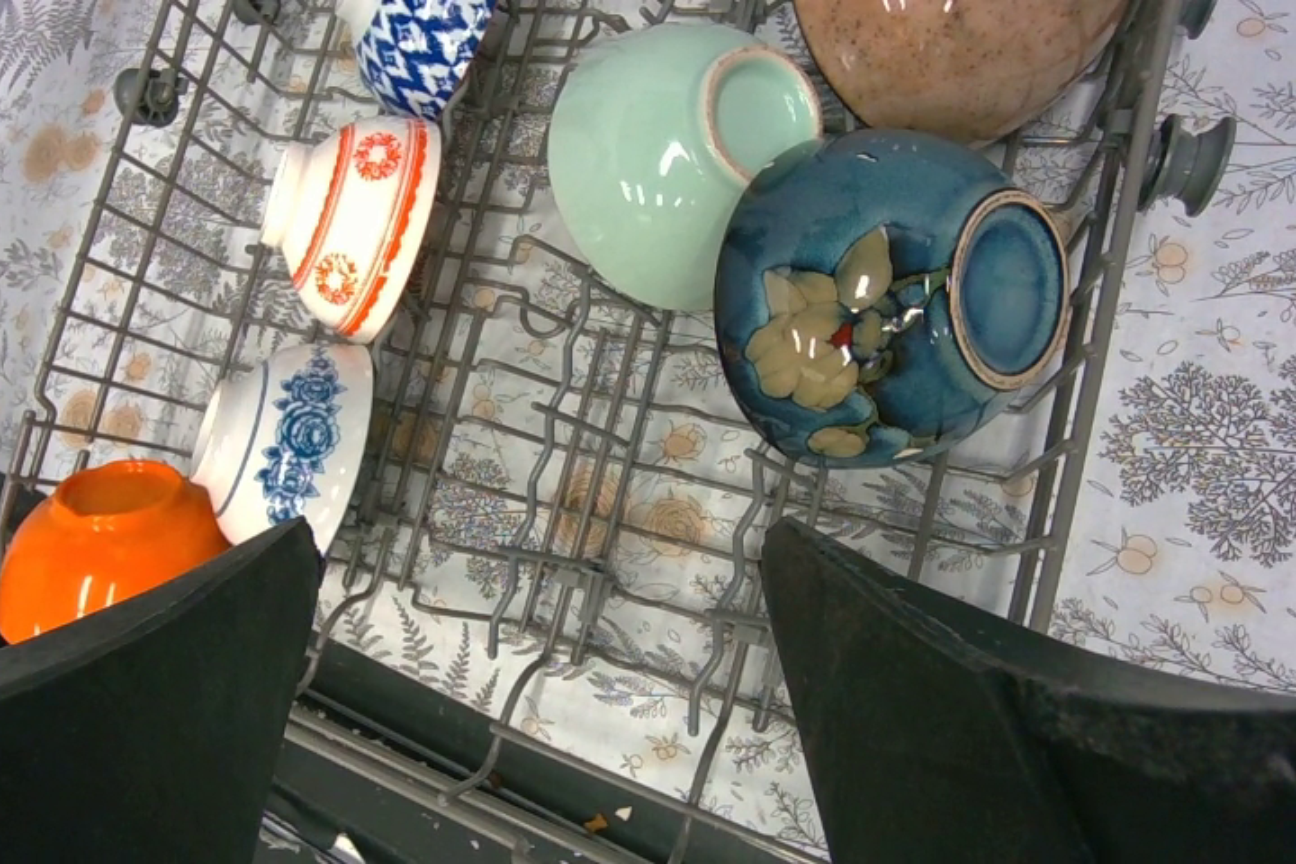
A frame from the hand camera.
How much jaw opening does the bowl at column 891, row 310 require? Use centimeters.

roughly 10.9 cm

Tell me the distance from the viewpoint to the bowl at column 891, row 310. Use centimeters.

roughly 22.9 cm

